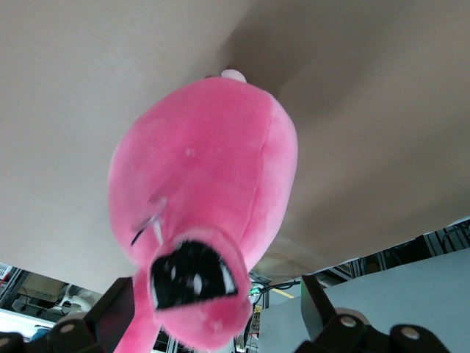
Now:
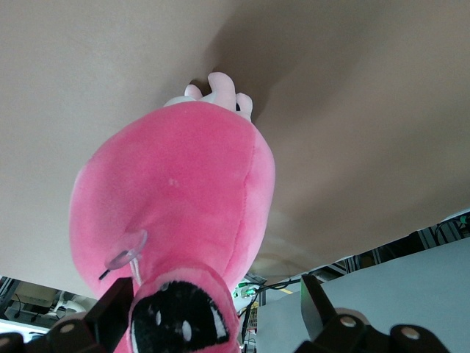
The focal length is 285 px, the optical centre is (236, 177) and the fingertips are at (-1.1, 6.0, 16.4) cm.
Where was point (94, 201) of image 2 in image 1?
[123, 175]
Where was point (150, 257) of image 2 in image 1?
[171, 222]
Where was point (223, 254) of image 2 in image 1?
[239, 219]
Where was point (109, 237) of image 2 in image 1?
[137, 206]
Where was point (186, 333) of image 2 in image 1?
[196, 287]
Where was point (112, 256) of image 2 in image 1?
[139, 221]
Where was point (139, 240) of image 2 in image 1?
[160, 206]
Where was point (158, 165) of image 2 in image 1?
[176, 137]
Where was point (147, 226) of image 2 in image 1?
[167, 194]
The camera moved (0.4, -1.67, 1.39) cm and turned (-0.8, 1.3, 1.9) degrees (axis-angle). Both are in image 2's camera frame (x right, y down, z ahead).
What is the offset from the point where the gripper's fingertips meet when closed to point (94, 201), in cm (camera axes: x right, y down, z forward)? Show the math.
Same point in image 1: (123, 175)
Lens distortion: small
Corrected for the turn = (123, 175) rotated by (0.8, -1.3, -1.9) degrees = (115, 175)
Parallax in y = 175 - 201 = -26 px
Pixels from centre = 175 - 177 = -2 px
Depth = (focal length × move down - pixels from centre × move ahead) / parallax = (285 × (-1.67) - (-2) × 1.39) / (-26) = (-475.95 - (-2.78)) / (-26) = -473.17 / (-26) = 18.2 cm
Right of the camera = (x - centre x) × depth / focal length = (94 - 236) × 18.2 / 285 = -9.1 cm
Down from the camera = (y - centre y) × depth / focal length = (201 - 177) × 18.2 / 285 = 1.5 cm
From the fingertips = (right, down, depth) - fingertips = (-9.1, 1.5, 18.2) - (-1.1, 6.0, 16.4) = (-8.0, -4.5, 1.8) cm
Would closing now pinch that exact spot? no
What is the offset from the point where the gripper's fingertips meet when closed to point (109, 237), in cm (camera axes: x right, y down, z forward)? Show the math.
Same point in image 1: (137, 206)
Lens distortion: small
Corrected for the turn = (137, 206) rotated by (0.8, -1.3, -1.9) degrees = (131, 206)
Parallax in y = 206 - 237 = -31 px
Pixels from centre = 206 - 177 = 29 px
Depth = (focal length × move down - pixels from centre × move ahead) / parallax = (285 × (-1.67) - 29 × 1.39) / (-31) = (-475.95 - 40.31) / (-31) = -516.26 / (-31) = 16.7 cm
Right of the camera = (x - centre x) × depth / focal length = (109 - 236) × 16.7 / 285 = -7.4 cm
Down from the camera = (y - centre y) × depth / focal length = (237 - 177) × 16.7 / 285 = 3.5 cm
From the fingertips = (right, down, depth) - fingertips = (-7.4, 3.5, 16.7) - (-1.1, 6.0, 16.4) = (-6.3, -2.5, 0.3) cm
Would closing now pinch that exact spot? no
